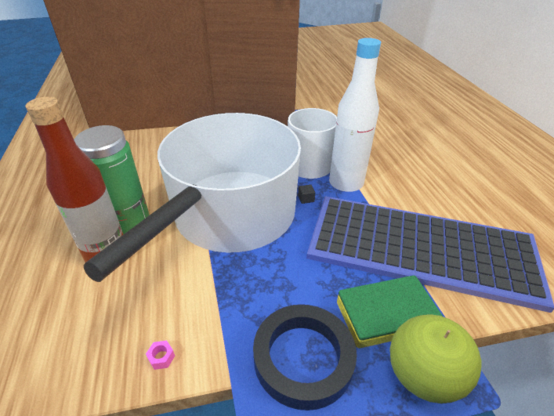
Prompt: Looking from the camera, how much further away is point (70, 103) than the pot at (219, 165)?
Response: Approx. 22.9cm.

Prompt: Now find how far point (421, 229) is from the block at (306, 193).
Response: Approx. 17.8cm.

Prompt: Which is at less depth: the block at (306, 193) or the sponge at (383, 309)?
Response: The sponge.

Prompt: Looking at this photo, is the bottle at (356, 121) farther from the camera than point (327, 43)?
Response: No.

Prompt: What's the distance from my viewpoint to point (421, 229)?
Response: Approx. 55.3cm.

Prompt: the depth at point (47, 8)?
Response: Approx. 63.3cm.

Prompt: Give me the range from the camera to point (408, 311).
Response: Approx. 44.0cm.

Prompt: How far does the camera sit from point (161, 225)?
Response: Approx. 40.5cm.

